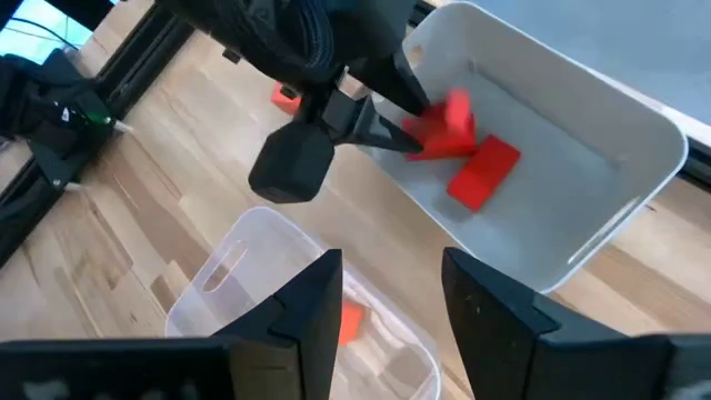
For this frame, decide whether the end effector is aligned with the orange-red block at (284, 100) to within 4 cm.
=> no
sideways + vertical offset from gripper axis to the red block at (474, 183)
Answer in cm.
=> Go 8.6 cm to the right and 3.9 cm down.
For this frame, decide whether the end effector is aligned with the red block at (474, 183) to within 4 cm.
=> no
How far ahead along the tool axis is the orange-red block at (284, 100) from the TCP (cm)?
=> 28.9 cm ahead.
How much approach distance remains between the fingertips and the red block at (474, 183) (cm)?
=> 19.8 cm.
